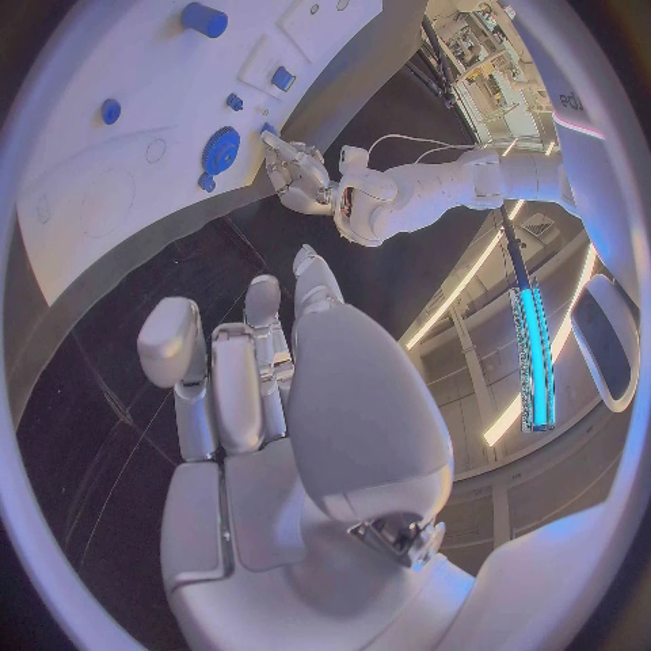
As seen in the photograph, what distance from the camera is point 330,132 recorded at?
48.2 cm

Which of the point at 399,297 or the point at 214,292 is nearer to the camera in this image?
the point at 214,292

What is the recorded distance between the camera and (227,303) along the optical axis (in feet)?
2.417

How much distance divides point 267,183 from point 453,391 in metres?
3.038

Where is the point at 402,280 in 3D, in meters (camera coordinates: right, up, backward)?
(0.584, 0.256, -1.206)

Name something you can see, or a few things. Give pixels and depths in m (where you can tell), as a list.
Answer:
- blue disc [220, 148]: 0.174 m
- board [96, 151]

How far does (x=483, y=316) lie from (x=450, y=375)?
0.950 m

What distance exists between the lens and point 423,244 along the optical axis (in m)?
1.119

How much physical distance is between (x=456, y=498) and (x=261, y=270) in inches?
79.39

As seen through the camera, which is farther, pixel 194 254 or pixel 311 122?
pixel 194 254

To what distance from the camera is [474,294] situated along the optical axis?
2.421 meters

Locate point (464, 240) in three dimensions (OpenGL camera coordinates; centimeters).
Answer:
(115.0, 53.7, -112.5)

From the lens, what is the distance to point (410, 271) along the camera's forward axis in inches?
46.77

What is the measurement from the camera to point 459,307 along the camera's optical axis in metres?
2.537

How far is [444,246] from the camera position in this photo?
1131 millimetres

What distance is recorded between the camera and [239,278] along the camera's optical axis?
0.778 m

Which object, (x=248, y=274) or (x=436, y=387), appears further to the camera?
(x=436, y=387)

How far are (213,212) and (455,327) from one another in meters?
3.136
